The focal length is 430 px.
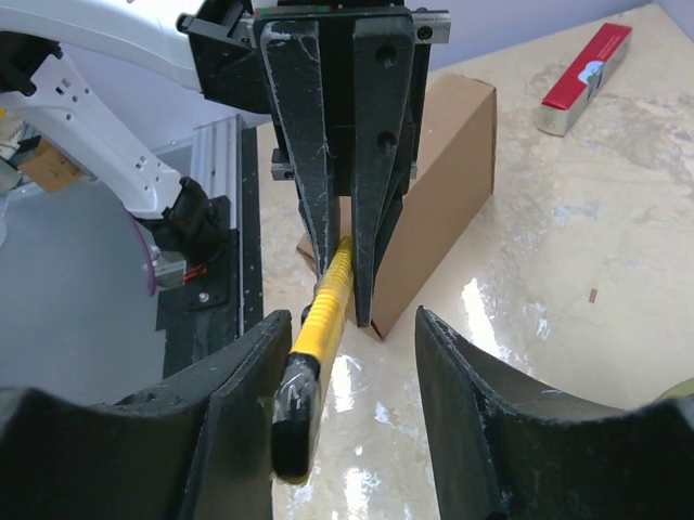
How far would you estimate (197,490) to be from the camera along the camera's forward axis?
65 mm

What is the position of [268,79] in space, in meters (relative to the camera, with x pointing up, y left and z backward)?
(0.072, 0.034, -0.163)

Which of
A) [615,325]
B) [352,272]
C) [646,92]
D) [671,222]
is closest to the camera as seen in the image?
[352,272]

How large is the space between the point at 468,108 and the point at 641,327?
30.6 centimetres

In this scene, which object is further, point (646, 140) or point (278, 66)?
point (646, 140)

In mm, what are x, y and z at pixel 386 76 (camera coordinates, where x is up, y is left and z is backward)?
(71, -12, -158)

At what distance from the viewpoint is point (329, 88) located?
0.563ft

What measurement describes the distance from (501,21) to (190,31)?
621 mm

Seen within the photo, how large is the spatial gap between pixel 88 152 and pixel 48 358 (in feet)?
1.27

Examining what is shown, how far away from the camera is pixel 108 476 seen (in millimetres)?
47

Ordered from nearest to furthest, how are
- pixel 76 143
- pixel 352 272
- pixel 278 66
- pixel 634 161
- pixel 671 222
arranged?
pixel 278 66
pixel 352 272
pixel 76 143
pixel 671 222
pixel 634 161

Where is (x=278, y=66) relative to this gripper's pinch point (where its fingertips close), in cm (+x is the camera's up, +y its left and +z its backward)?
(9.3, 2.8, -0.9)

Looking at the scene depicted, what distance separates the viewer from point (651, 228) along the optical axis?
0.52 meters

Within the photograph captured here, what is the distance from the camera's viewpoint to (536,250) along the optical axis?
540 mm

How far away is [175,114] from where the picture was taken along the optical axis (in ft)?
2.58

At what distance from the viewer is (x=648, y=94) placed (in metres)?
0.61

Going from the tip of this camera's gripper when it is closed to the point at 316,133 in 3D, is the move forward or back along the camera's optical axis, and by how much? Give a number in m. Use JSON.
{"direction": "forward", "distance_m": 0.022}

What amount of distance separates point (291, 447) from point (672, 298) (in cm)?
52.6

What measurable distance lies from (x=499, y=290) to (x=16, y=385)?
0.72m

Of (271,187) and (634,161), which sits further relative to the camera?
(271,187)

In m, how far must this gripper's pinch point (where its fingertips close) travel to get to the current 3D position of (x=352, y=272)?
0.04

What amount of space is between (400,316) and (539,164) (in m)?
0.30

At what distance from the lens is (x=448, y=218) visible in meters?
0.51

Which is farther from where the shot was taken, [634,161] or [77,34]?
[634,161]

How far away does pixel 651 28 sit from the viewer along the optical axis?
2.176ft

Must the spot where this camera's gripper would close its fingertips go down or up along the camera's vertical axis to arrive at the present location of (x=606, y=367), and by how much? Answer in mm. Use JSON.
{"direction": "down", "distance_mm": 92}

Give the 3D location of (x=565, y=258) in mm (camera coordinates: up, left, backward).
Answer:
(10, -260, -525)
